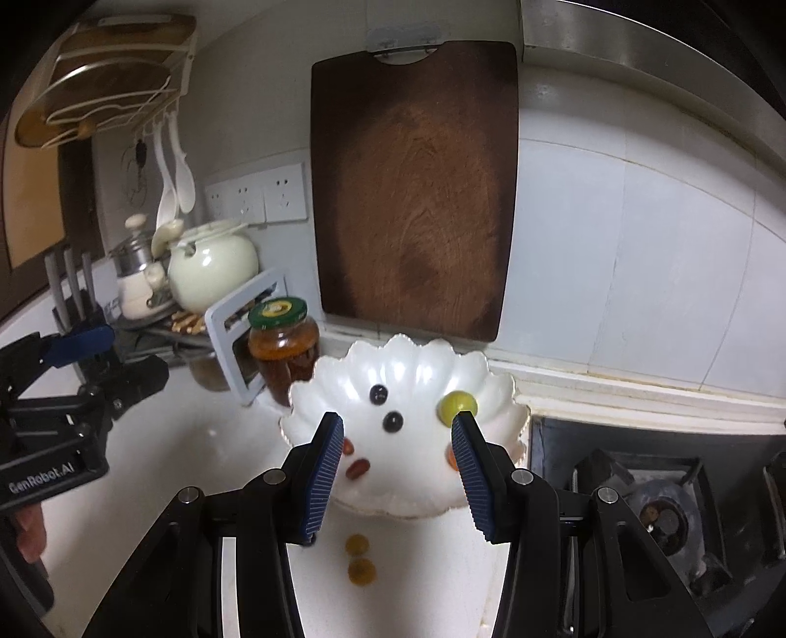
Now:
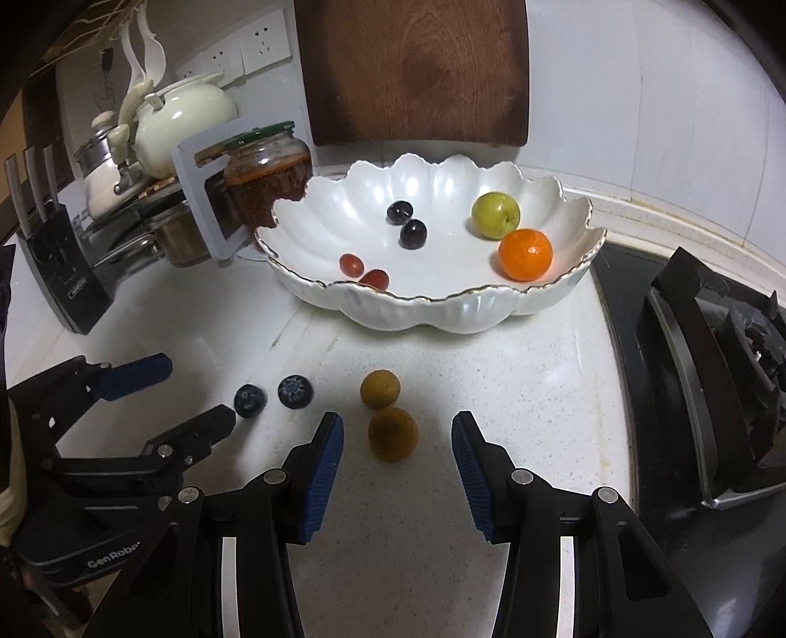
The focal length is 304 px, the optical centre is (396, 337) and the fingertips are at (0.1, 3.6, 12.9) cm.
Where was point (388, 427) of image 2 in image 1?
[359, 570]
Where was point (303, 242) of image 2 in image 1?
[310, 421]
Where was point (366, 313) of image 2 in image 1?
[350, 500]
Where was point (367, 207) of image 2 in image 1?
[361, 387]
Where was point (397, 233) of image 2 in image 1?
[382, 416]
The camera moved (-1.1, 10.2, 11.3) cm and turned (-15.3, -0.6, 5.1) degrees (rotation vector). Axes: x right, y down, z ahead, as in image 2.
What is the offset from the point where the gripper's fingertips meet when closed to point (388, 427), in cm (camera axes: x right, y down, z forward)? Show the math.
Same point in image 1: (359, 570)
Lens distortion: too large to triangulate
Depth by eye ≈ 14.5 cm
Right of the camera = (x − centre x) × depth ÷ focal length = (388 − 396) × 14.5 ÷ 304 = -0.4 cm
Down from the camera = (y − centre y) × depth ÷ focal length = (427 − 337) × 14.5 ÷ 304 = 4.3 cm
From the fingertips = (right, down, depth) − fingertips = (-0.4, 4.3, 14.5) − (0.1, 3.6, 12.9) = (-0.5, 0.7, 1.6) cm
Between the fingers? maybe
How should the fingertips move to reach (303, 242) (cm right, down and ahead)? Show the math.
Same point in image 1: (310, 421)
Lens distortion: too large to triangulate
Depth by eye ≈ 26.1 cm
Right of the camera ≈ -8.6 cm
Down from the camera ≈ -8.8 cm
From the fingertips = (right, down, depth) − fingertips = (-8.6, -8.8, 26.1) − (0.1, 3.6, 12.9) = (-8.7, -12.4, 13.2) cm
Between the fingers? no
